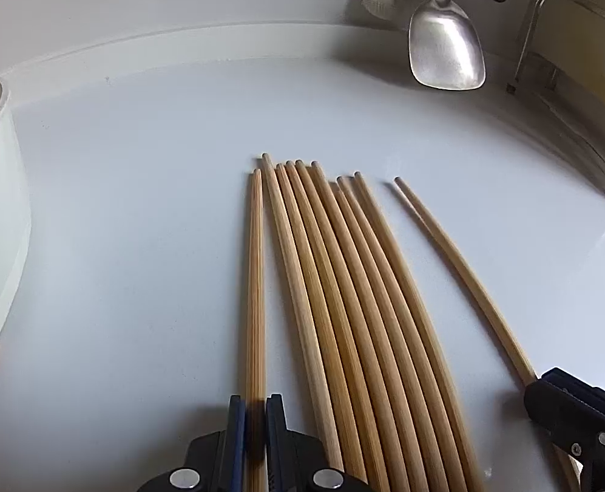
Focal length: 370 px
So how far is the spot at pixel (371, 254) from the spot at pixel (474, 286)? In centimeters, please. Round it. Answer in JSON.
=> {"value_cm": 5}
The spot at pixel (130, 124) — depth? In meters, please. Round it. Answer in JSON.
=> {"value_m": 0.25}
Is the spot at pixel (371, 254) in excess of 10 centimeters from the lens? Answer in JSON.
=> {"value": true}
